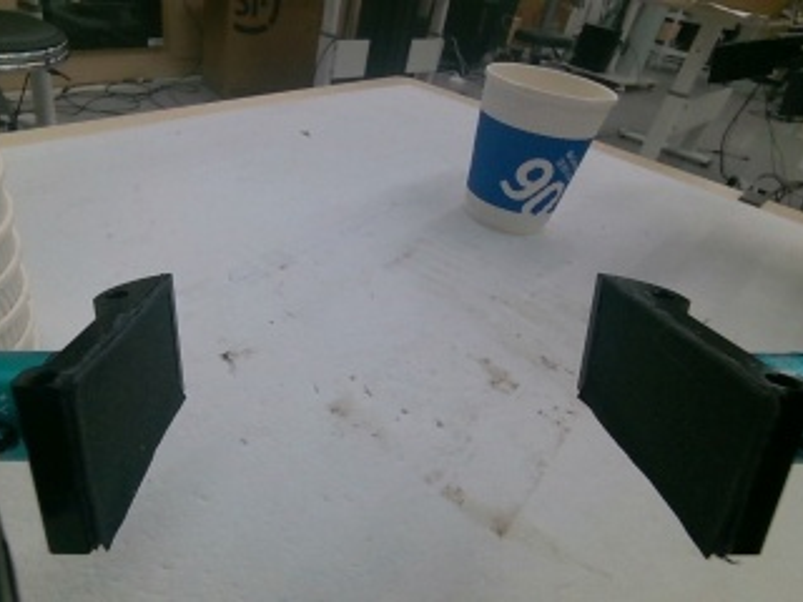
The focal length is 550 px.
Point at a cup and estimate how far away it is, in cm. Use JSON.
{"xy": [545, 106], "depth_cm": 30.6}
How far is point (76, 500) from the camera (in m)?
0.071
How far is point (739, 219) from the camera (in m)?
0.454
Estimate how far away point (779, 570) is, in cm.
17.9
